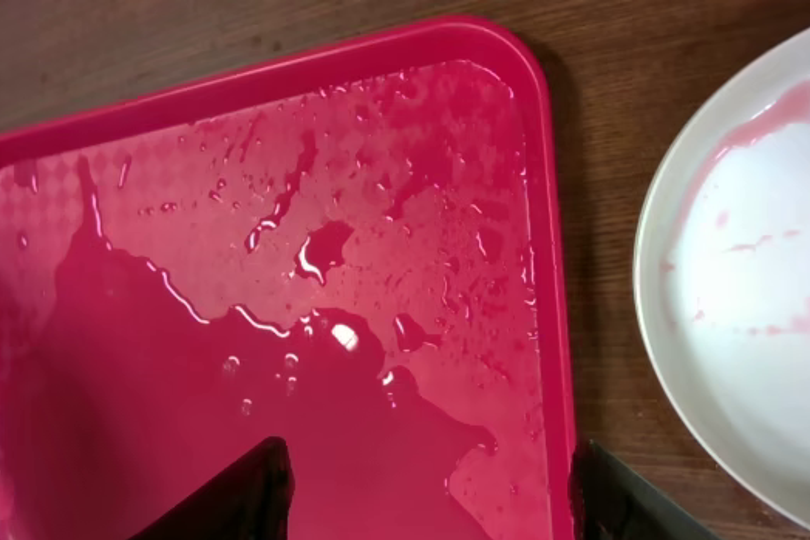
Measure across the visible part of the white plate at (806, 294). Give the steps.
True span ≈ 17.1 cm
Opposite edges: (780, 44), (780, 512)
Span in pixels = 512 - 44 = 468 px
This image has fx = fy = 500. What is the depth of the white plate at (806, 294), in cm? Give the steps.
Distance = focal length · true span / span in pixels = 500 · 17.1 / 468 = 18.3 cm
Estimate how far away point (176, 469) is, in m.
0.29
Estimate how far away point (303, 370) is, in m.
0.26
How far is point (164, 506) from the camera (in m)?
0.29
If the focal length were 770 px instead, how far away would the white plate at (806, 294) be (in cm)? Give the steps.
Distance = focal length · true span / span in pixels = 770 · 17.1 / 468 = 28.1 cm
